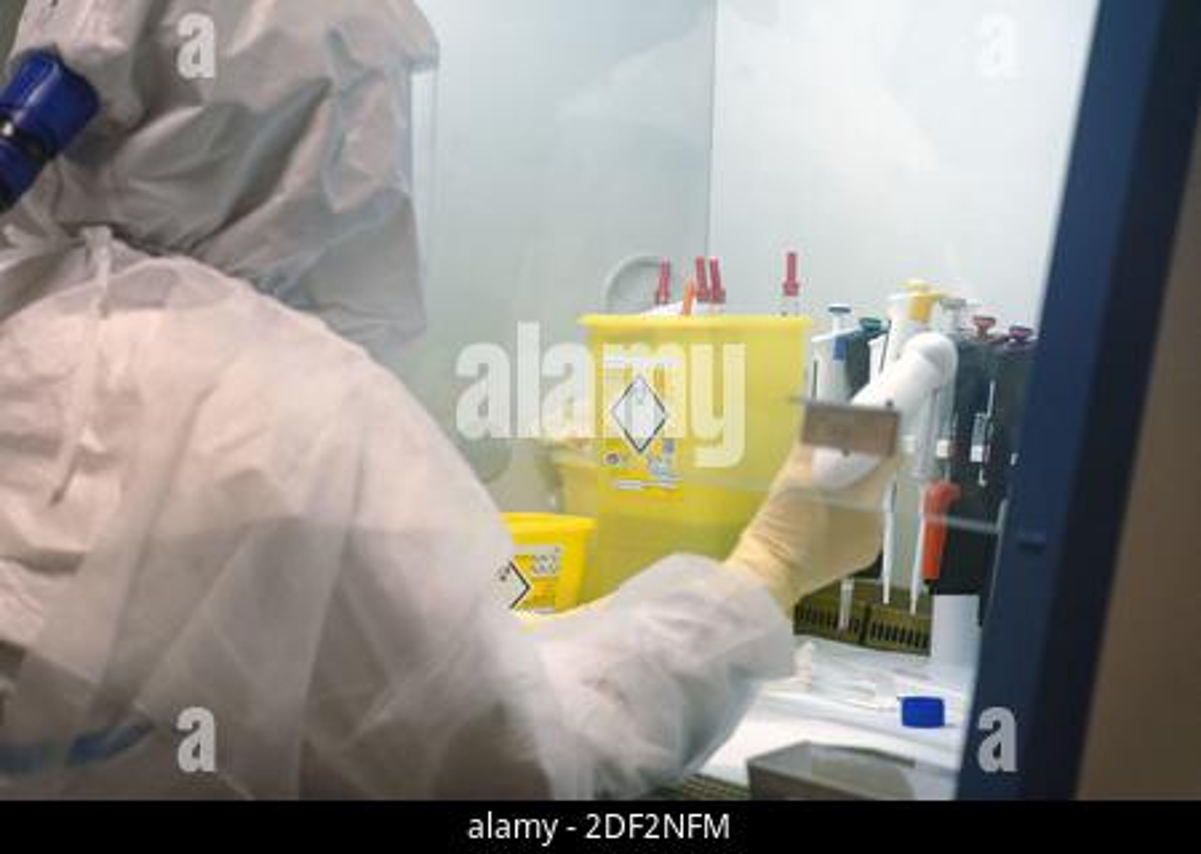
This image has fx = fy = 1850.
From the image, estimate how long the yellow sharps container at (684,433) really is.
0.26 m

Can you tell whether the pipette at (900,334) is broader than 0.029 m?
yes

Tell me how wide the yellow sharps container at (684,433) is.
0.16 m

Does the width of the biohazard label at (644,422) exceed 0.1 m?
no

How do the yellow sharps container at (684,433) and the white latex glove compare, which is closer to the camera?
the white latex glove

